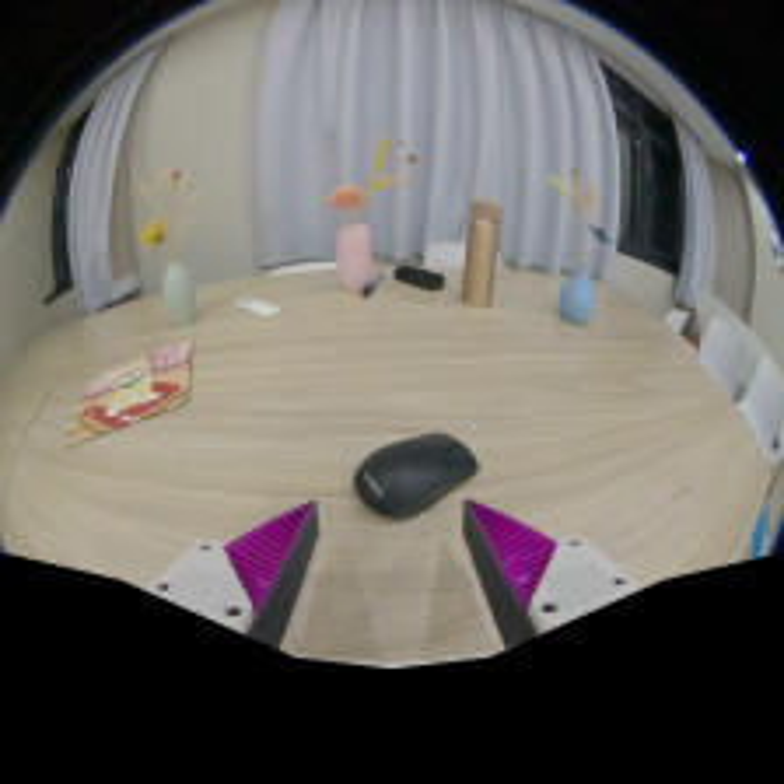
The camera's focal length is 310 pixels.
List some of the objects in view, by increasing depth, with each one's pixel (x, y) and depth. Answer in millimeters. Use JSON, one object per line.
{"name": "white rectangular object", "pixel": [204, 582], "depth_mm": 69}
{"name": "white rectangular object", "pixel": [579, 579], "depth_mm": 70}
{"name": "black computer mouse", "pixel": [407, 477], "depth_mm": 226}
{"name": "pale green vase", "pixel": [180, 288], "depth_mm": 461}
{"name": "gold bottle", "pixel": [484, 225], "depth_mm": 489}
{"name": "blue vase", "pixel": [579, 292], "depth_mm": 512}
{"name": "white rectangular object", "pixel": [257, 306], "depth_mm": 554}
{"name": "pink vase", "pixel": [355, 239], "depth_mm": 561}
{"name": "black case", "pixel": [411, 274], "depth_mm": 671}

